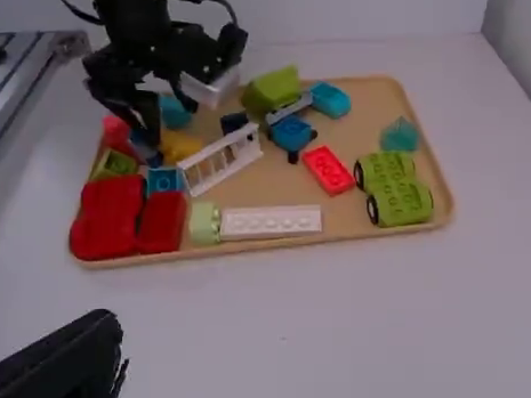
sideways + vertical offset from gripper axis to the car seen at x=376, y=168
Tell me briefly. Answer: Go 4.2 centimeters right and 13.4 centimeters down.
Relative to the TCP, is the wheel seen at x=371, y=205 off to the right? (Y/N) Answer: Y.
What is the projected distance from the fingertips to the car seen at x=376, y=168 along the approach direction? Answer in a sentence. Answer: The along-axis distance from the fingertips to the car seen at x=376, y=168 works out to 35.6 centimeters.
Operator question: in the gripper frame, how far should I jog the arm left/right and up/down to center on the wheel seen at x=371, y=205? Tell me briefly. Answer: It's 3.6 centimeters right and 15.6 centimeters down.
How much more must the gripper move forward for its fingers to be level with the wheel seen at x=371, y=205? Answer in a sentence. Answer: Counting only the direction the gripper points, the wheel seen at x=371, y=205 is ahead of the jaw tips by 31.5 centimeters.
